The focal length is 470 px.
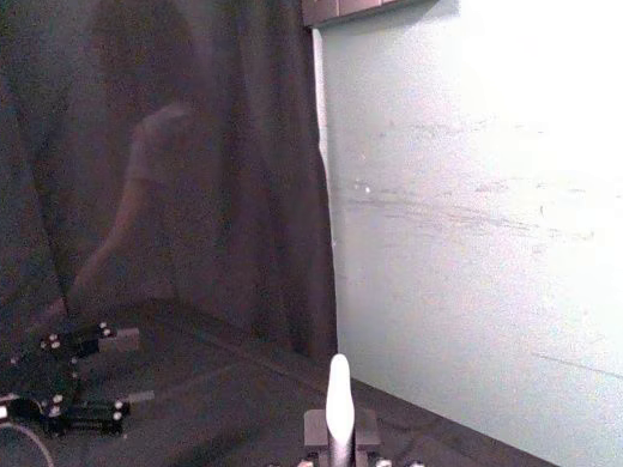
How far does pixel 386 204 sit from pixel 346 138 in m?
0.147

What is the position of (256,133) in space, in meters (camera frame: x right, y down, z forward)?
(-0.101, -0.185, 0.881)

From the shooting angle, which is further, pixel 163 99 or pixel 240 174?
pixel 240 174

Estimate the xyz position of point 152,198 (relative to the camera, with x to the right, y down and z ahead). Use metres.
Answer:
(-0.284, -0.063, 0.842)

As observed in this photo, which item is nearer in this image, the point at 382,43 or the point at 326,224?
the point at 382,43

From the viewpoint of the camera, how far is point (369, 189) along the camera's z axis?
0.876 meters

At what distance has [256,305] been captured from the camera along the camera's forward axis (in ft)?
3.132

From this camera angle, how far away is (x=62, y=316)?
31.48 inches

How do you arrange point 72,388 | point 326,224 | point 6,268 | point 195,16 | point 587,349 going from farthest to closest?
point 326,224 → point 195,16 → point 6,268 → point 587,349 → point 72,388

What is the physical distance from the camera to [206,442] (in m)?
0.457

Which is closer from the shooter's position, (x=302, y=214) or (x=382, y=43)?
(x=382, y=43)

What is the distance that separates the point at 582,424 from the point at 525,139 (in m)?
0.423

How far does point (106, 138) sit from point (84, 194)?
100 millimetres

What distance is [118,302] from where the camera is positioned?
2.803ft

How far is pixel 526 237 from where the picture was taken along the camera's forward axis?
688mm

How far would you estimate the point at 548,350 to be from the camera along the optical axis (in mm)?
695

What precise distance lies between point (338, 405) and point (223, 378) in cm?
46.1

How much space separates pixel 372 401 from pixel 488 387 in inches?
14.27

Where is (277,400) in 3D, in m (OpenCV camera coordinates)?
(-0.038, 0.187, 0.522)

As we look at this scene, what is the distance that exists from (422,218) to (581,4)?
1.206 feet

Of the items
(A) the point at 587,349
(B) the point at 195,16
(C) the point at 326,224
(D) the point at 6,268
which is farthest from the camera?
(C) the point at 326,224

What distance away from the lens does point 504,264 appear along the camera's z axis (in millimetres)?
718

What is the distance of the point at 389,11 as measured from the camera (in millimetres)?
772
